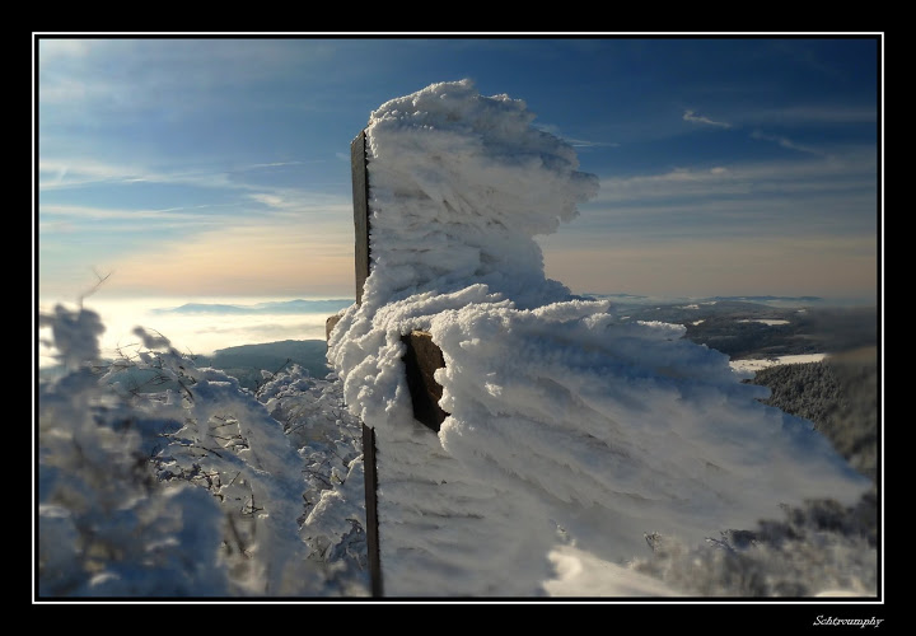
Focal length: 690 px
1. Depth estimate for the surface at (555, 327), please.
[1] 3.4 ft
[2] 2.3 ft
[1] 3.4 ft
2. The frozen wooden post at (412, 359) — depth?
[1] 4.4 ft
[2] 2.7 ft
[1] 4.4 ft
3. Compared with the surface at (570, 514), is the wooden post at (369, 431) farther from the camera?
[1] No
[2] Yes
[2] Yes
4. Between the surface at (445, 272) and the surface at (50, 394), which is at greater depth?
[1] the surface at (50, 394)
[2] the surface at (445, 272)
[2] the surface at (445, 272)
